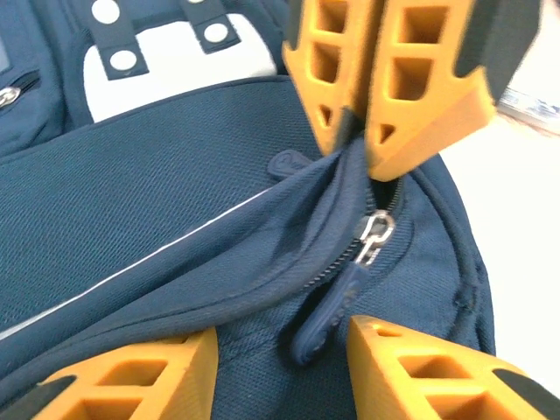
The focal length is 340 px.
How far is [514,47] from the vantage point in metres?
0.09

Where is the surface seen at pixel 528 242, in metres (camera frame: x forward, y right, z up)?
(0.212, 0.158, -0.022)

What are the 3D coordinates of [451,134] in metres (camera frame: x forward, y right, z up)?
(0.091, 0.047, 0.020)

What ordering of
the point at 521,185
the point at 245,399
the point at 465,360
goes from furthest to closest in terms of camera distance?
the point at 521,185 → the point at 245,399 → the point at 465,360

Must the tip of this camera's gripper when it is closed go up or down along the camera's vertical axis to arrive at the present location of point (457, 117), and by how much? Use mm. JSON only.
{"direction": "up", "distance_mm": 57}

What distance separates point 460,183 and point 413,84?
171 millimetres

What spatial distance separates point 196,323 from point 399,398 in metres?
0.05

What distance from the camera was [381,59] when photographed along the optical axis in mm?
87

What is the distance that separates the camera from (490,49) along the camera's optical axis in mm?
71

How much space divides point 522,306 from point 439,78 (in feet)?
0.58

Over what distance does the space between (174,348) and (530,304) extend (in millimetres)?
206

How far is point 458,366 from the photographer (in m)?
0.07

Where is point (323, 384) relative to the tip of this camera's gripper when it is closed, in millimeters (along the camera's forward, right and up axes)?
(10, 14, -20)

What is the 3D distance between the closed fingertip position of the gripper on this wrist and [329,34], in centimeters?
8.4

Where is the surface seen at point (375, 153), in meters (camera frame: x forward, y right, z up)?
(0.095, 0.028, 0.015)

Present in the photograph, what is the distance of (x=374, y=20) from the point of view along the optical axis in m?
0.09

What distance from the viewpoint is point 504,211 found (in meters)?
0.22

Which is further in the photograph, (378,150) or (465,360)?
(378,150)

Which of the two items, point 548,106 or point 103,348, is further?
point 548,106

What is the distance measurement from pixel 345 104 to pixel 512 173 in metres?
0.20

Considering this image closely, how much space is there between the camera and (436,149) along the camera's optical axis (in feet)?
0.32

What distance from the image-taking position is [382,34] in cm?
8.5

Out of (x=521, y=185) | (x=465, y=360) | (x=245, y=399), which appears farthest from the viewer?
(x=521, y=185)

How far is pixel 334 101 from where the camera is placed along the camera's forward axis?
0.322 ft

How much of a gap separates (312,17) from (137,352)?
9.7cm

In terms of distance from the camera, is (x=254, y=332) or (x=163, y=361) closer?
(x=163, y=361)

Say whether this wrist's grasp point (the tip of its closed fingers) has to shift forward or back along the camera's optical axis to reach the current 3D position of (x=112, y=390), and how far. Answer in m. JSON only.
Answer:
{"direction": "back", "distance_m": 0.034}
